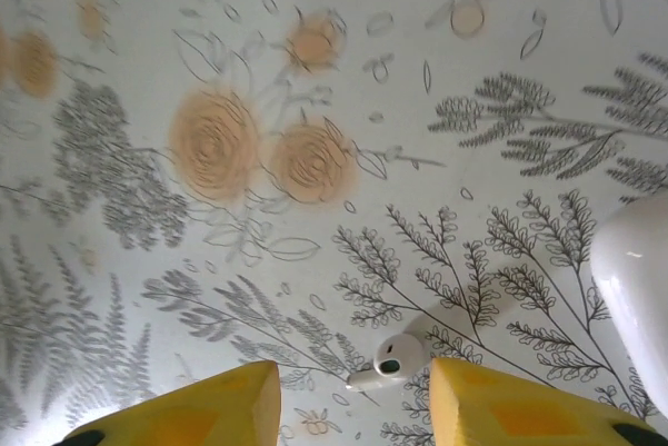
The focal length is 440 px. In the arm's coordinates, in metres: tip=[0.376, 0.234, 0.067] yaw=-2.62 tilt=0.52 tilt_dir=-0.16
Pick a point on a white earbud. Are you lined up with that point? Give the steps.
White earbud: pixel (399, 357)
Where the gripper would land: (417, 308)
Error right in the image ≈ -0.002 m
Error up in the image ≈ -0.011 m
Image right, in the arm's axes = (cos(yaw), sin(yaw)) = (cos(-2.62), sin(-2.62)) = (-0.867, -0.498)
Image up, in the arm's axes = (-sin(yaw), cos(yaw)) = (0.498, -0.867)
Move = error right · image right + error up · image up = -0.002 · (-0.867, -0.498) + (-0.011) · (0.498, -0.867) = (-0.004, 0.011) m
Goal = tip + move = (0.376, 0.234) + (-0.004, 0.011) = (0.372, 0.245) m
Length of the move = √((-0.004)² + 0.011²) = 0.012 m
Lined up (within 0.02 m)? 0.012 < 0.02, so yes
